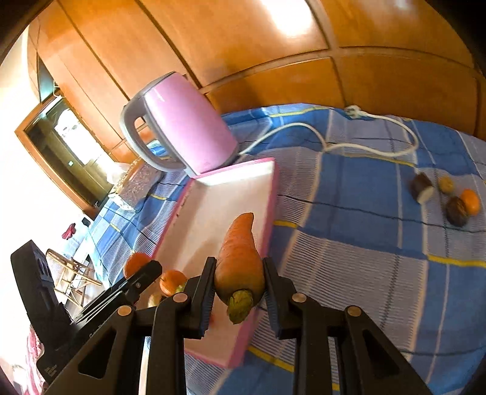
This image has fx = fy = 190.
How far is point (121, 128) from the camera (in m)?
0.270
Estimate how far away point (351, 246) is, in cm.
18.2
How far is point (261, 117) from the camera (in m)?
0.436
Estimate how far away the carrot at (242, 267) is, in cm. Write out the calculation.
True size ≈ 2.8 cm
Opposite edges: (214, 272), (262, 265)
Size in the image = √((262 - 214)² + (272 - 265)²) = 49 px
Distance from the camera = focal length · true size / size in the image = 190 · 2.8 / 49 = 10.9 cm
